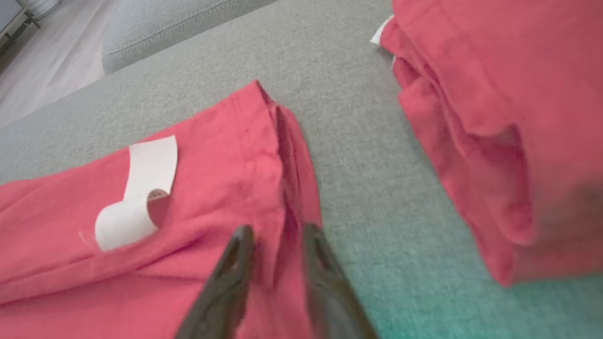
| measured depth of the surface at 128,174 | 0.143 m |
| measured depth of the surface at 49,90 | 1.444 m |
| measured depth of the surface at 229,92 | 0.192 m |
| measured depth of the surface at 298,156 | 0.135 m |
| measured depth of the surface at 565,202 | 0.069 m |
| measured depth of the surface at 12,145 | 0.258 m |
